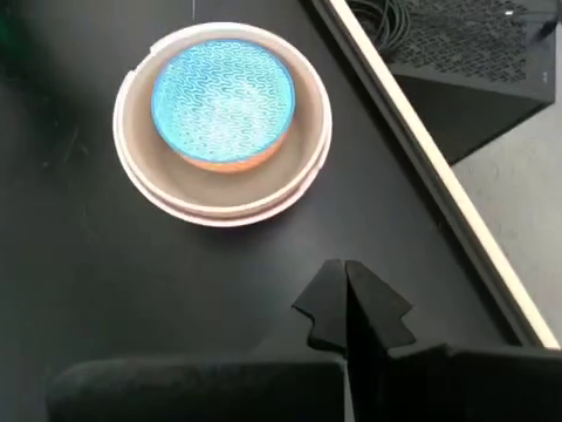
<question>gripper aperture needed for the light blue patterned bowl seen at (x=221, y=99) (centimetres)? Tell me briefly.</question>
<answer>Around 11.8 centimetres across.</answer>
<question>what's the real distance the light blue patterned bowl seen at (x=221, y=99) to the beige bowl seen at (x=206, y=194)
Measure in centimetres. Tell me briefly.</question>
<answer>I'd say 8.2 centimetres.</answer>
